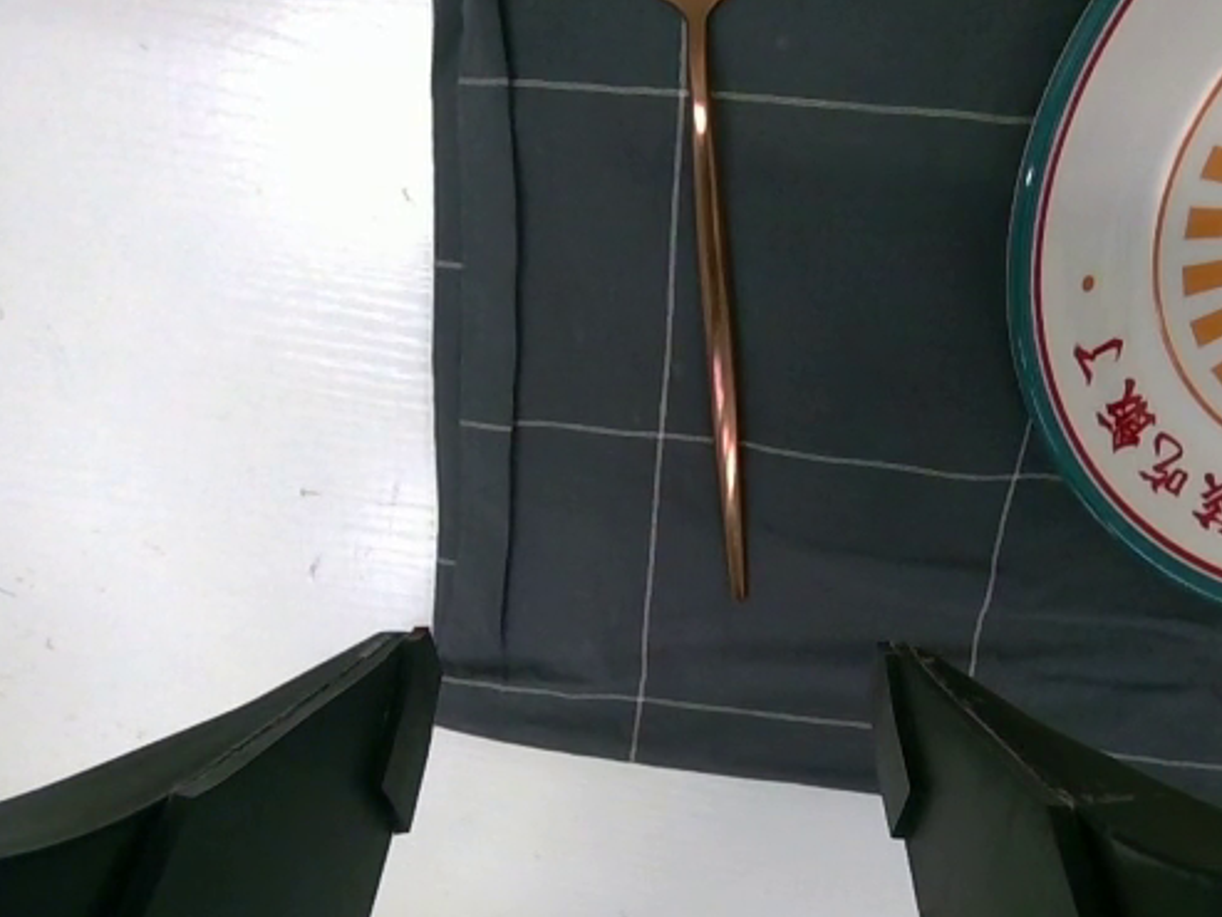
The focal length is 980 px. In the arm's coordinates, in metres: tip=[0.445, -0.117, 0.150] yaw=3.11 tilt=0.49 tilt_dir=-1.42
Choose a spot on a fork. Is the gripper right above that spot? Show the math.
Fork: at (712, 273)
Spot straight below the gripper: (712, 428)
Gap right in the picture ≈ -0.001 m
Gap up in the picture ≈ 0.042 m
Picture right, in the arm's axes = (cos(yaw), sin(yaw)) = (cos(3.11), sin(3.11)) = (-1.000, 0.032)
Picture up, in the arm's axes = (-sin(yaw), cos(yaw)) = (-0.032, -1.000)
Move = gap right × picture right + gap up × picture up = -0.001 × (-1.000, 0.032) + 0.042 × (-0.032, -1.000) = (0.000, -0.042) m
Goal = tip + move = (0.445, -0.117) + (0.000, -0.042) = (0.445, -0.159) m
Length of the move = √(0.000² + (-0.042)²) = 0.042 m
Lined up (within 0.02 m)? 0.042 ≥ 0.02, so no
